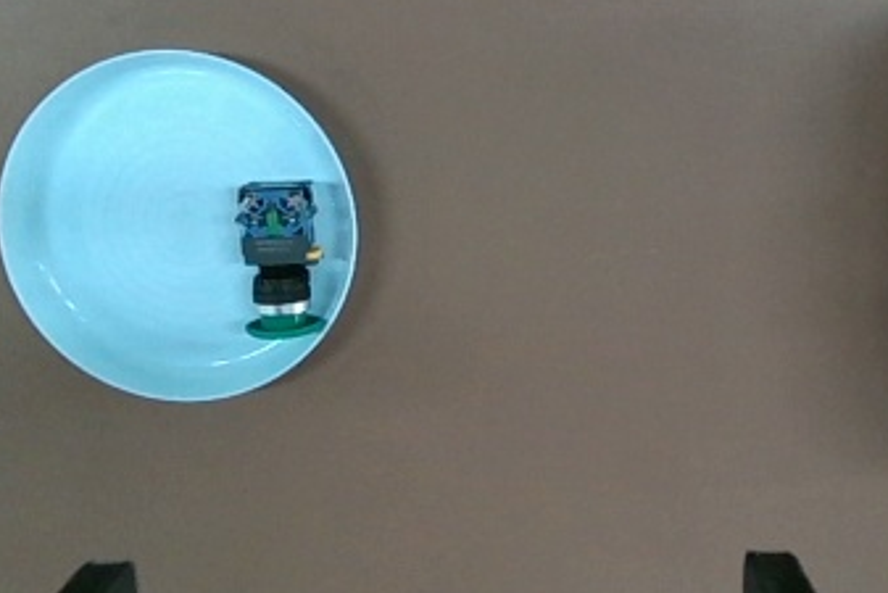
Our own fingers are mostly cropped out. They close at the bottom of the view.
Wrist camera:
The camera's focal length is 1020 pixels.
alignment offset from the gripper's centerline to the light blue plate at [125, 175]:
191 mm to the left and 36 mm up
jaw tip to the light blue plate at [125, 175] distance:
416 mm
